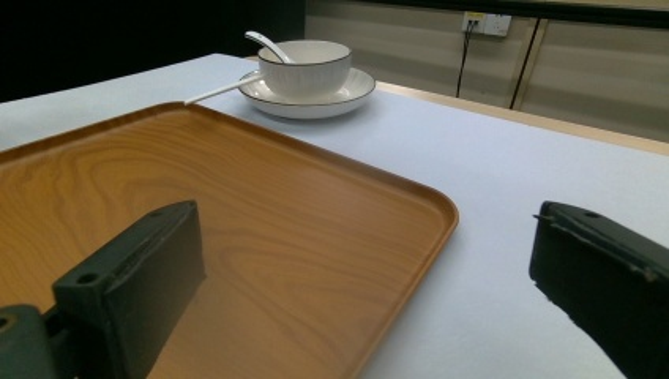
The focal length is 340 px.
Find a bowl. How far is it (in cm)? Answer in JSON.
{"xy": [313, 78], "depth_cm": 39.1}
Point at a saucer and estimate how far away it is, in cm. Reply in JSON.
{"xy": [330, 106], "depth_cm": 39.3}
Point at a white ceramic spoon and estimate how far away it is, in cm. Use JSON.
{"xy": [254, 35], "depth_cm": 43.9}
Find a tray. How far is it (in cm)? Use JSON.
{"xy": [325, 232], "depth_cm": 25.0}
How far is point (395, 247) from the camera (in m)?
0.240
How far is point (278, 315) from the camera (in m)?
0.194
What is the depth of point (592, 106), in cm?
131.1
